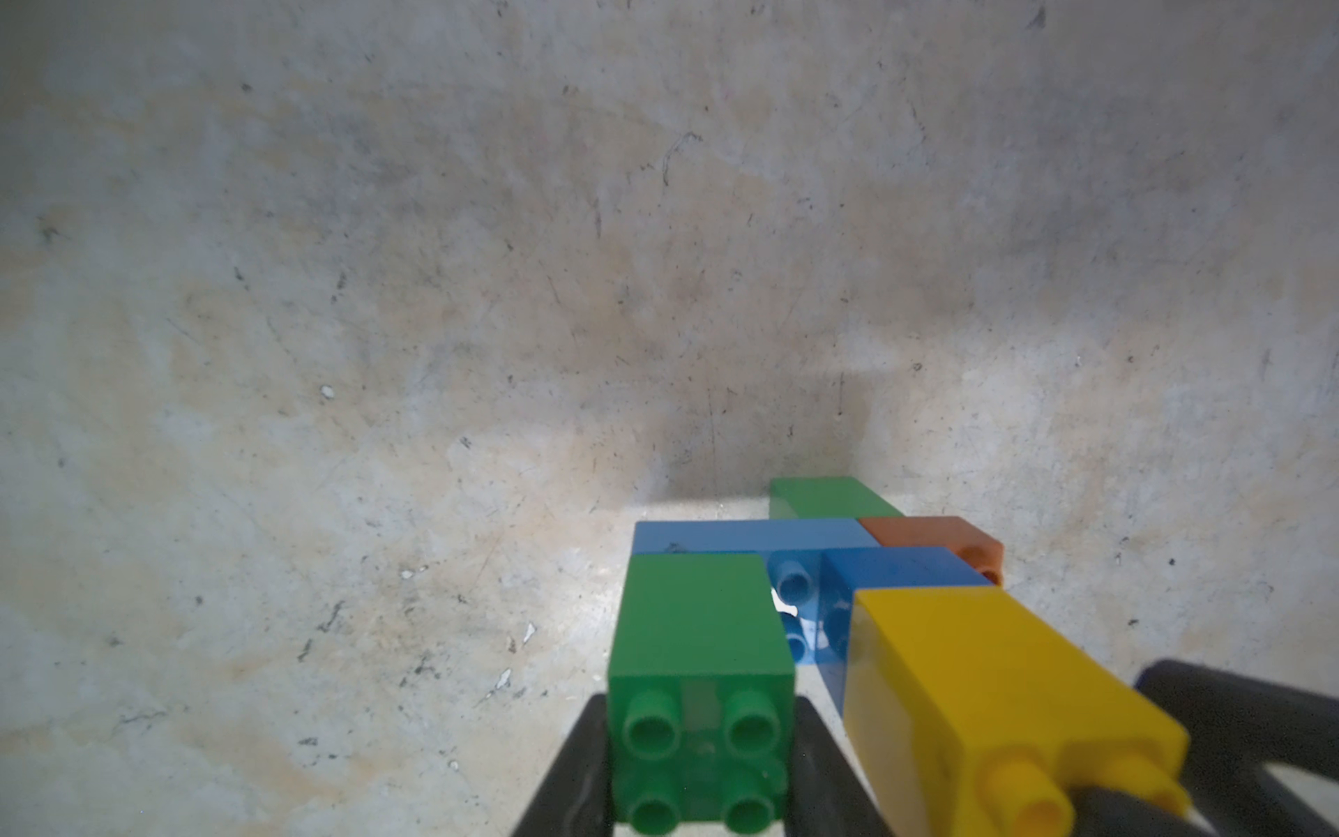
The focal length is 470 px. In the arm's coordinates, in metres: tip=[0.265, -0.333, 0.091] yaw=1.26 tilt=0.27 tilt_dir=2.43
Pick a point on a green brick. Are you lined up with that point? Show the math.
Green brick: pixel (699, 658)
Going straight down, the gripper lands at: (683, 703)
Offset right in the image ~ 0.001 m
Offset up in the image ~ 0.024 m
Image right, in the arm's axes = (cos(yaw), sin(yaw)) = (cos(1.26), sin(1.26)) = (0.306, 0.952)
Image up, in the arm's axes = (-sin(yaw), cos(yaw)) = (-0.952, 0.306)
Move = offset right * image right + offset up * image up = 0.001 * (0.306, 0.952) + 0.024 * (-0.952, 0.306) = (-0.023, 0.008) m
Target = tip + move = (0.265, -0.333) + (-0.023, 0.008) = (0.242, -0.325) m
Length of the move = sqrt((-0.023)**2 + 0.008**2) = 0.024 m
Lined up (within 0.02 m)? 0.024 >= 0.02, so no
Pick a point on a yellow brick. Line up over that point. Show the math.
Yellow brick: pixel (992, 722)
Going straight down, the gripper lands at: (683, 703)
Offset right in the image ~ 0.037 m
Offset up in the image ~ 0.023 m (as if seen from straight overhead; perspective puts the point's pixel below the landing spot)
Image right, in the arm's axes = (cos(yaw), sin(yaw)) = (cos(1.26), sin(1.26)) = (0.306, 0.952)
Image up, in the arm's axes = (-sin(yaw), cos(yaw)) = (-0.952, 0.306)
Move = offset right * image right + offset up * image up = 0.037 * (0.306, 0.952) + 0.023 * (-0.952, 0.306) = (-0.011, 0.042) m
Target = tip + move = (0.265, -0.333) + (-0.011, 0.042) = (0.254, -0.291) m
Length of the move = sqrt((-0.011)**2 + 0.042**2) = 0.043 m
Lined up before the move (within 0.02 m)? 0.043 >= 0.02, so no
